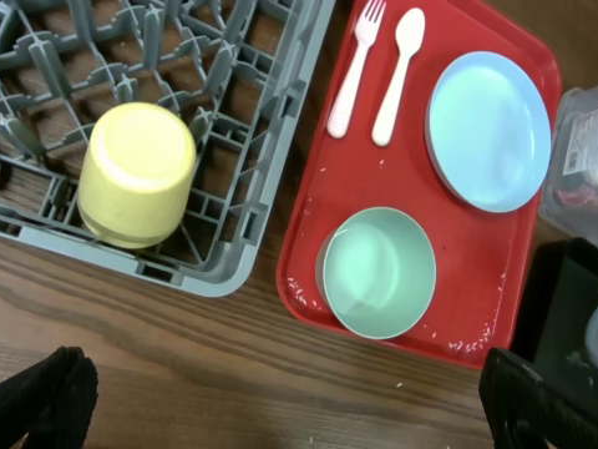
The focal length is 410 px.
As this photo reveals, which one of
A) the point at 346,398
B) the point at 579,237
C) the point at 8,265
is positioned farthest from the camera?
the point at 579,237

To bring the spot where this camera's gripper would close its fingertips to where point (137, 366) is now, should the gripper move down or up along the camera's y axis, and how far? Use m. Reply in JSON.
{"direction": "down", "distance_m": 0.083}

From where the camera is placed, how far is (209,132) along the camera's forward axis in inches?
13.37

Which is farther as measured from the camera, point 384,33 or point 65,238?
point 384,33

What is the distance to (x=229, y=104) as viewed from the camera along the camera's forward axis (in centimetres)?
36.3

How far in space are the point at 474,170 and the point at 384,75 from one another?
0.497 ft

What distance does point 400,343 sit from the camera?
417 millimetres

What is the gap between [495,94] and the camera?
1.590 feet

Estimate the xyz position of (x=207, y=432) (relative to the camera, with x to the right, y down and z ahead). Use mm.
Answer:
(-80, 180, 348)

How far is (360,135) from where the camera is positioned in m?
0.416

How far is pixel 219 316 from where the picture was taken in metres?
0.356

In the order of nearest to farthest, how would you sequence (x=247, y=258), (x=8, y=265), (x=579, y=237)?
(x=247, y=258) < (x=8, y=265) < (x=579, y=237)

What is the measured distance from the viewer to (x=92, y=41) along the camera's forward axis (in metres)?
0.311

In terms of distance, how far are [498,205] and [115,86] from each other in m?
0.413

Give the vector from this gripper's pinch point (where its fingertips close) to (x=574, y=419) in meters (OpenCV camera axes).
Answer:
(0.048, -0.002, -0.030)

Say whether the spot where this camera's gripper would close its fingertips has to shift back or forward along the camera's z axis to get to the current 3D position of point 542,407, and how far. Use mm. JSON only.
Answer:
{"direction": "back", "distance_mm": 22}

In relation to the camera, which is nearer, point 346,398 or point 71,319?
point 71,319

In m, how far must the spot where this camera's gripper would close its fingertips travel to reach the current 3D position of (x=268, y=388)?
0.300

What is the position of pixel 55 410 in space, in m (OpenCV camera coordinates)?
(-0.049, 0.038, 0.080)

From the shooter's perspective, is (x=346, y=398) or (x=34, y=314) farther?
(x=346, y=398)

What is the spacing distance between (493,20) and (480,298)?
329 millimetres

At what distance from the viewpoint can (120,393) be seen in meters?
0.323

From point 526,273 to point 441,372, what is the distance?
0.551 ft

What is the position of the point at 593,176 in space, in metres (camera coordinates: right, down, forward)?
(0.325, -0.053, 0.450)

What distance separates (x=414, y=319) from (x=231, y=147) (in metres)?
0.227

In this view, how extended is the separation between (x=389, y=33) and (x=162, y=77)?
24.6 cm

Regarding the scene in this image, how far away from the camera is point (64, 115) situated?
0.312m
